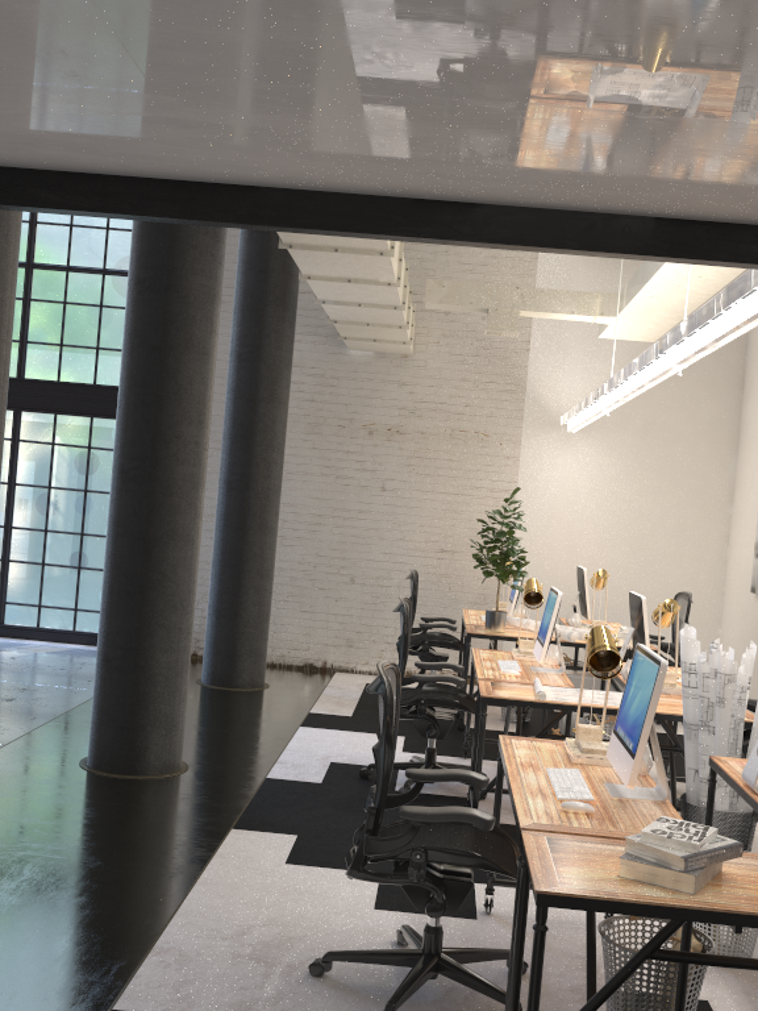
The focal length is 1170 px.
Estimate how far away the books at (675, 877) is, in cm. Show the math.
Edges: (619, 863), (720, 873)
Actual span ~ 26.5 cm
Apparent span = sqrt((720 - 619)**2 + (873 - 863)**2) = 101 px
Depth = focal length * actual span / apparent span = 1170 * 26.5 / 101 = 307.0 cm
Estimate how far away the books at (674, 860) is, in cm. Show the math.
Edges: (624, 850), (741, 854)
Actual span ~ 30.7 cm
Apparent span = sqrt((741 - 624)**2 + (854 - 850)**2) = 117 px
Depth = focal length * actual span / apparent span = 1170 * 30.7 / 117 = 307.0 cm
